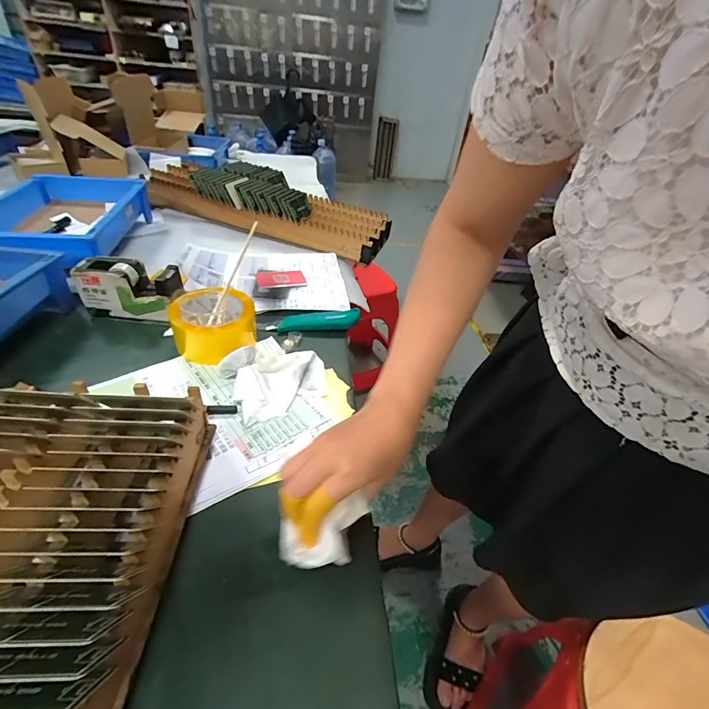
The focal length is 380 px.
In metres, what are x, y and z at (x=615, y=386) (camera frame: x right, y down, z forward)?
(0.261, 0.032, 0.379)

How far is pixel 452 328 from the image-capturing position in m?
0.36

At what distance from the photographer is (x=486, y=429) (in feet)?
1.97

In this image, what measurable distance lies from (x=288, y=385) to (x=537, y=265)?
0.35m

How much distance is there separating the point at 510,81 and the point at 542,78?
0.03 meters

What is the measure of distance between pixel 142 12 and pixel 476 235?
2.46m

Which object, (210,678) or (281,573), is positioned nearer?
(210,678)

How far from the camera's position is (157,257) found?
74.4cm

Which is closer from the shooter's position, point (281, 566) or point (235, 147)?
point (281, 566)

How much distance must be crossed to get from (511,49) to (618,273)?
0.15m

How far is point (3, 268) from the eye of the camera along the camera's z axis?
0.53 metres

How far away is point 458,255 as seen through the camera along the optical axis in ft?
1.18

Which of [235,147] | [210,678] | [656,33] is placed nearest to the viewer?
[656,33]

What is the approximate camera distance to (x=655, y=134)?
181mm

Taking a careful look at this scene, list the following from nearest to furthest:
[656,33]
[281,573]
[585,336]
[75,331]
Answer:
[656,33]
[281,573]
[585,336]
[75,331]

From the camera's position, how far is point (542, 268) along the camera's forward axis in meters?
0.48

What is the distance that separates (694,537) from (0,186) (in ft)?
4.99

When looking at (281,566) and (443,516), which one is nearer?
(281,566)

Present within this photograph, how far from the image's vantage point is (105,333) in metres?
0.56

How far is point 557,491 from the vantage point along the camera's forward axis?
49.7cm

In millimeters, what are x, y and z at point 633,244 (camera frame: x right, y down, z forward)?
(160, -63, 218)

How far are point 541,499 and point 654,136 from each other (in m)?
0.47

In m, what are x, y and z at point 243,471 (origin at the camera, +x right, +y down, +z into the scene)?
(-0.114, 0.121, 0.392)
